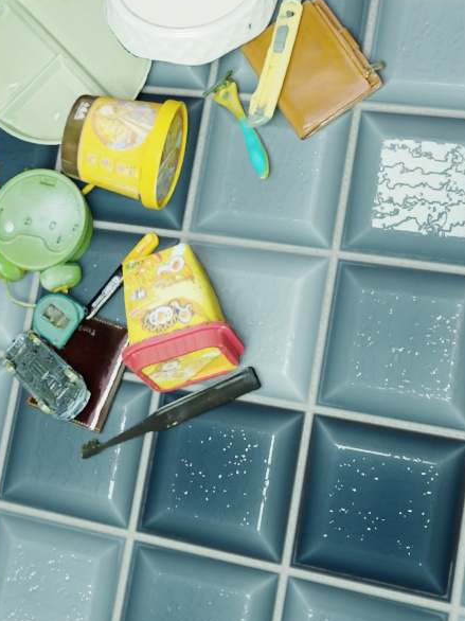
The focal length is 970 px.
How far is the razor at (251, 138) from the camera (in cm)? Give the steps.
Edges: (216, 82), (262, 178)
True span across the line of sight ≈ 11.9 cm
Span in the image = sqrt((262 - 216)^2 + (178 - 82)^2) = 106 px
Distance = focal length * true span / span in the image = 970 * 11.9 / 106 = 108.9 cm
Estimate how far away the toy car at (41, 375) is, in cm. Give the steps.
Edges: (11, 343), (80, 412)
True span across the line of sight ≈ 10.8 cm
Span in the image = sqrt((80 - 11)^2 + (412 - 343)^2) = 98 px
Distance = focal length * true span / span in the image = 970 * 10.8 / 98 = 106.9 cm
